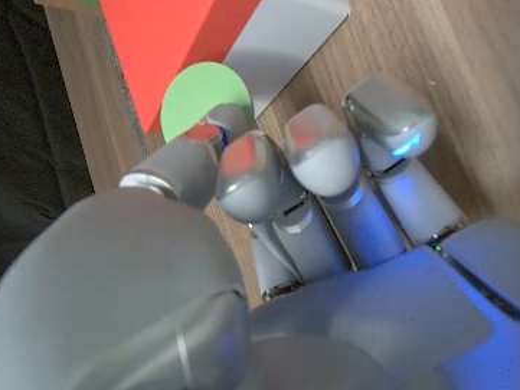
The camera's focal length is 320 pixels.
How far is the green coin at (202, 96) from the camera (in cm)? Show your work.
Physical size ~ 3.3 cm
Edges: (162, 106), (245, 87)
Size in the image = sqrt((245 - 162)**2 + (106 - 87)**2) = 85 px
Distance = focal length * physical size / size in the image = 320 * 3.3 / 85 = 12.4 cm
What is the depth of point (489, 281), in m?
0.07
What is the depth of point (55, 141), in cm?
57.9
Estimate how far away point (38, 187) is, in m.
0.54
